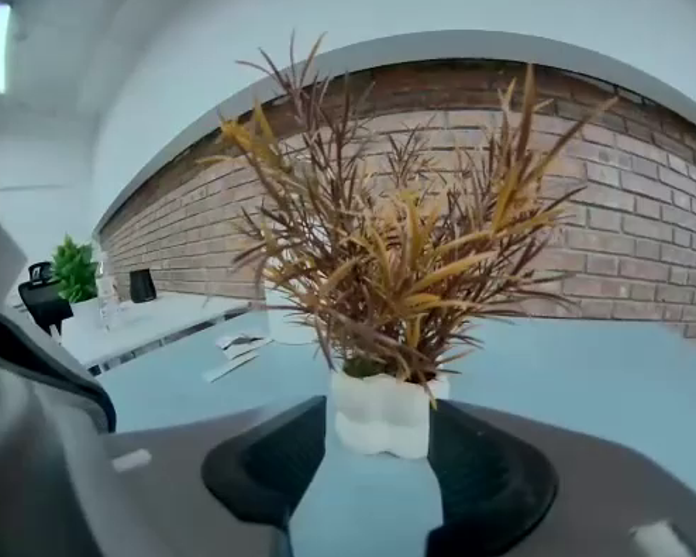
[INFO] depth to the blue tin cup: not in the image
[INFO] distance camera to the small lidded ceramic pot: small lidded ceramic pot not visible
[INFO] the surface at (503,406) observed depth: 16.3cm
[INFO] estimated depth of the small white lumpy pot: 13.3cm
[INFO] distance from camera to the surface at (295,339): 36.1cm
